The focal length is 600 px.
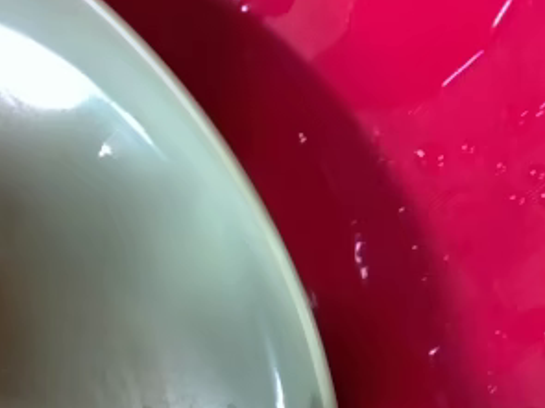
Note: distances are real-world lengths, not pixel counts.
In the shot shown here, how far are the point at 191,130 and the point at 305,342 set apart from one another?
0.04 m

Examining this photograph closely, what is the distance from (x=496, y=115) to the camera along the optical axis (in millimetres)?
84

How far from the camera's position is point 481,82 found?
8.4 cm

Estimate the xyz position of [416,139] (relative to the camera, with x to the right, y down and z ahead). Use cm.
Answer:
(2.1, -1.0, 8.8)

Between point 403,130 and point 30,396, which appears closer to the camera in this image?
point 403,130

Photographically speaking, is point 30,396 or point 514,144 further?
point 30,396

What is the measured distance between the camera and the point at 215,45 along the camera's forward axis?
0.09 m

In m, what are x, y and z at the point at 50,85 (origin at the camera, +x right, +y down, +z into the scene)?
(-0.034, -0.018, 0.097)

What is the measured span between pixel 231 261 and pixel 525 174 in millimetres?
46

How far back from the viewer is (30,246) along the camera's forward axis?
0.10 meters

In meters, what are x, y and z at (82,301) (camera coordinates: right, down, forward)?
(-0.031, 0.016, 0.102)

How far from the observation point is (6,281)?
4.15 inches

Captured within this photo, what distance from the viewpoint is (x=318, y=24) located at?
89mm

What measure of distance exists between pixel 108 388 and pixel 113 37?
0.06m

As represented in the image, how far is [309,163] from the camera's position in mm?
93

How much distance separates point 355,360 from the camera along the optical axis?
9.6 cm

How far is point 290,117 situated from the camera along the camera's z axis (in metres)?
0.09
